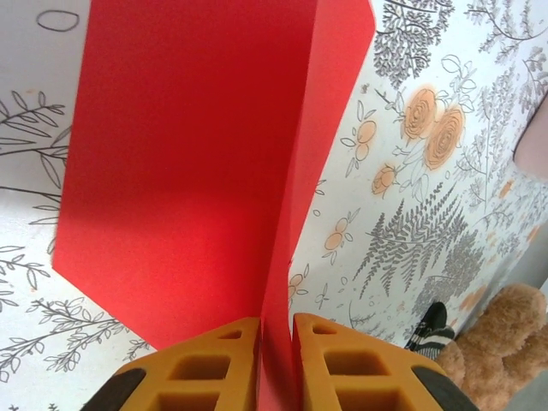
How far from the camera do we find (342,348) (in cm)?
7.1

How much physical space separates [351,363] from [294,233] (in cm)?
9.3

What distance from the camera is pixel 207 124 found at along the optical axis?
0.106 metres

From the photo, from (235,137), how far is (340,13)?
2.33 inches

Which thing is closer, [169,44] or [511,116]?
[169,44]

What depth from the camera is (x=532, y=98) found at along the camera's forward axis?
265 mm

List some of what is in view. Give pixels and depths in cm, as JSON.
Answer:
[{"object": "teddy", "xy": [505, 334], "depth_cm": 46.0}]

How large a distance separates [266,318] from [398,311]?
0.834 ft

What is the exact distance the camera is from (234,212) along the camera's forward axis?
125mm

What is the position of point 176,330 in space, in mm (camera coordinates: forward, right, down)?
(137, -38, 51)

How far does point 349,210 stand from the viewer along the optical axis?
0.596ft

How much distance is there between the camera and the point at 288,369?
7.7 centimetres

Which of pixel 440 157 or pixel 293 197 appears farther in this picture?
pixel 440 157

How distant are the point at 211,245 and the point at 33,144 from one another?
6.4 cm

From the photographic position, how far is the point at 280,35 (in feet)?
0.350

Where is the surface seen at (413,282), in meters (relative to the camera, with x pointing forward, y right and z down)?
(0.292, 0.125, 0.067)

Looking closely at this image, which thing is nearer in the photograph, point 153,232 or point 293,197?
point 153,232

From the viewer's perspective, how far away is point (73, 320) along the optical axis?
0.112 meters
